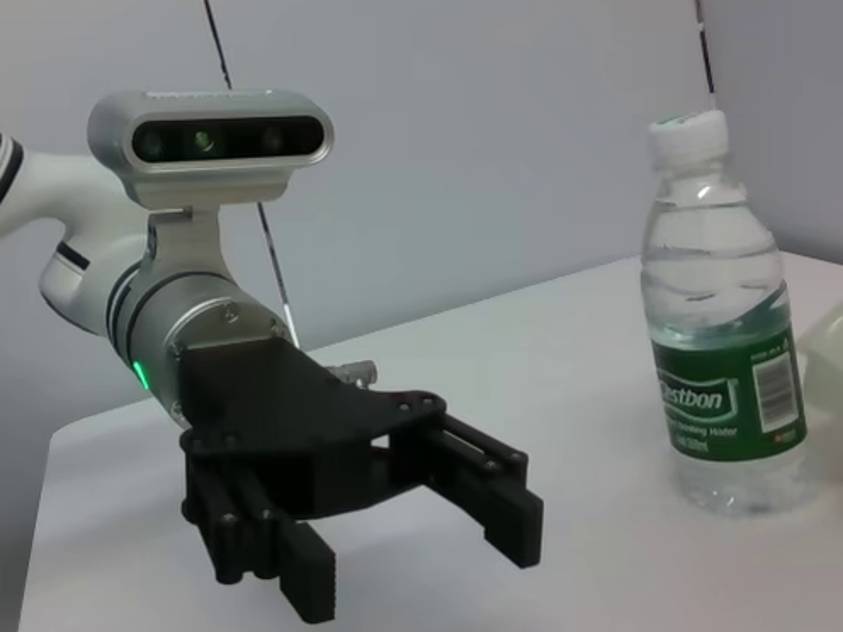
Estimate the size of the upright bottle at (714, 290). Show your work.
True size: about 17.9 cm
Edges: (687, 117), (749, 513)
Size in pixels = sqrt((749 - 687)^2 + (513 - 117)^2) = 401 px
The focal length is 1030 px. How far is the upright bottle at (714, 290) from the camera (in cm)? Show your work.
Distance = focal length * true size / size in pixels = 1030 * 17.9 / 401 = 46.0 cm
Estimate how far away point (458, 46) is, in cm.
85.6
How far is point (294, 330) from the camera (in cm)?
89.3
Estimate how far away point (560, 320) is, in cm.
80.6
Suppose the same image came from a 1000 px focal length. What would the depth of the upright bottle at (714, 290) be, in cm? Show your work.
Distance = focal length * true size / size in pixels = 1000 * 17.9 / 401 = 44.6 cm
